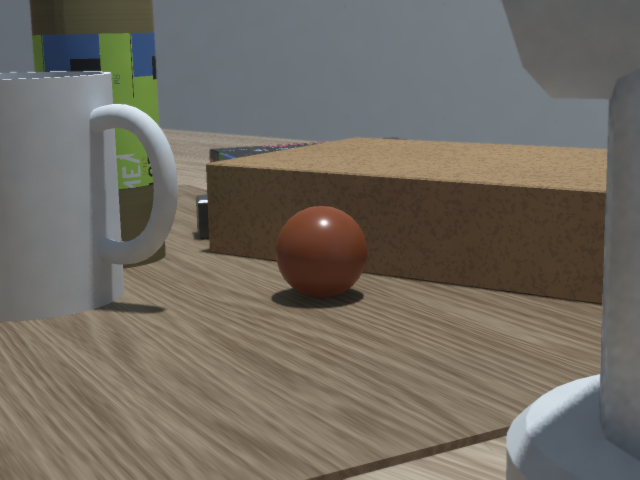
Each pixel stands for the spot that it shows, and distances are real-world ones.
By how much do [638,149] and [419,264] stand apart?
29.1cm

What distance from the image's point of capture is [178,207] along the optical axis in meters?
0.701

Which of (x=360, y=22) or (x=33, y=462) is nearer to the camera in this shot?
(x=33, y=462)

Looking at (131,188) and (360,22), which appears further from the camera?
(360,22)

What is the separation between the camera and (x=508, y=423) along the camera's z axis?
0.306 metres

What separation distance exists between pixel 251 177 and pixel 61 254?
12.7cm

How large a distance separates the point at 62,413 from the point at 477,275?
20.9cm

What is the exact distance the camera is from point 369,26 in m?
3.506

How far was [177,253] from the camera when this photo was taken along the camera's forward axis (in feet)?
1.817

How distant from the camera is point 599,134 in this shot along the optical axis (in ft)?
10.315

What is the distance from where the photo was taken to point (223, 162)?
545mm

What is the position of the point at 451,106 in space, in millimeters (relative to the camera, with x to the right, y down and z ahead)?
(428, -434, 3394)

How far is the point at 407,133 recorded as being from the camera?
137.76 inches

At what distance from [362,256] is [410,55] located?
307.4cm

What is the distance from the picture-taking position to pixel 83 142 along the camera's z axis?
0.431 m

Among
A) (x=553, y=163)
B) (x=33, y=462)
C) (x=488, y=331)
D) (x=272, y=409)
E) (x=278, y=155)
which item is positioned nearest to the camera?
(x=33, y=462)

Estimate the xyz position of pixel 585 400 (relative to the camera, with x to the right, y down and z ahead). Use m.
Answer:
(0.059, 0.036, 0.231)
